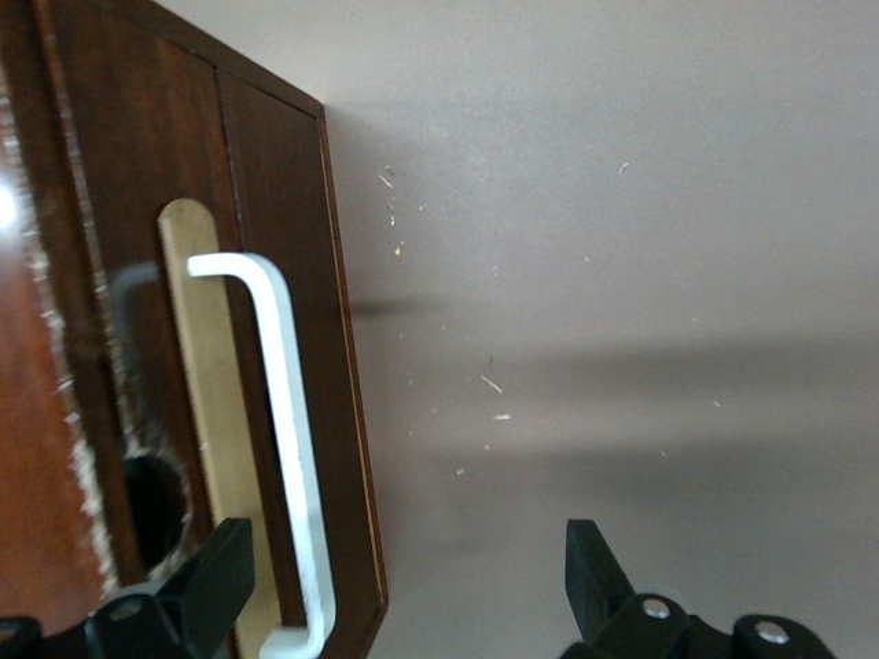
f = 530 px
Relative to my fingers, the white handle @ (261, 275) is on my left.
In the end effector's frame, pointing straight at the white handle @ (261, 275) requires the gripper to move up.
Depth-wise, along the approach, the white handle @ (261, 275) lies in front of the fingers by 3.0 cm.
